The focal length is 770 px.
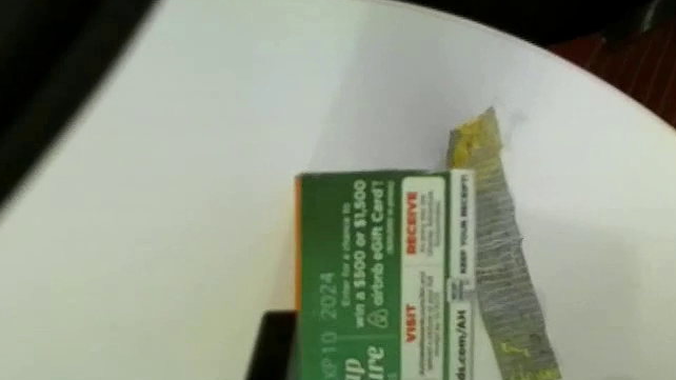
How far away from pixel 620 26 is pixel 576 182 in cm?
20.3

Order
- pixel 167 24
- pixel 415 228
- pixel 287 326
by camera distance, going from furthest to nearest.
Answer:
1. pixel 167 24
2. pixel 415 228
3. pixel 287 326

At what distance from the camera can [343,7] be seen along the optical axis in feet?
1.098

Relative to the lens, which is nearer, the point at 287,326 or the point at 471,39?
the point at 287,326

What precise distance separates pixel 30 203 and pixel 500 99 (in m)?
0.207

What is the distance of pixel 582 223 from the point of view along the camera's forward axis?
34.0 centimetres

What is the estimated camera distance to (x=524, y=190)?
1.113 ft

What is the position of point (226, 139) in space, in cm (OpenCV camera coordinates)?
(-4.7, -2.1, 33.5)

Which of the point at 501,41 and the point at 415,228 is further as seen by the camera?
the point at 501,41

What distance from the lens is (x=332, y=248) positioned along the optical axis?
21.6 cm

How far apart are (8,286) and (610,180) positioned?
0.871 ft

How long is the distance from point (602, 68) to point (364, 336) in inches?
19.73

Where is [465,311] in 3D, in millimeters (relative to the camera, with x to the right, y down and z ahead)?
(37, 35, 218)

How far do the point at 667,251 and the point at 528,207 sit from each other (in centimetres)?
6.6

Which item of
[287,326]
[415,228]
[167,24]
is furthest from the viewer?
[167,24]

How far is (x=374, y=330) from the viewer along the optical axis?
215 millimetres

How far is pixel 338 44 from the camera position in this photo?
335 millimetres

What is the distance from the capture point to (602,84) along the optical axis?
33.9 centimetres

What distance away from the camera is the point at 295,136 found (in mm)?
336

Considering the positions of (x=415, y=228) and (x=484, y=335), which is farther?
(x=484, y=335)

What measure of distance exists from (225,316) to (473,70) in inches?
5.98

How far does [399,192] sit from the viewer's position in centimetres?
21.7

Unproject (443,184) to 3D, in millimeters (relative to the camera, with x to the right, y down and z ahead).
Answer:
(30, -1, 218)
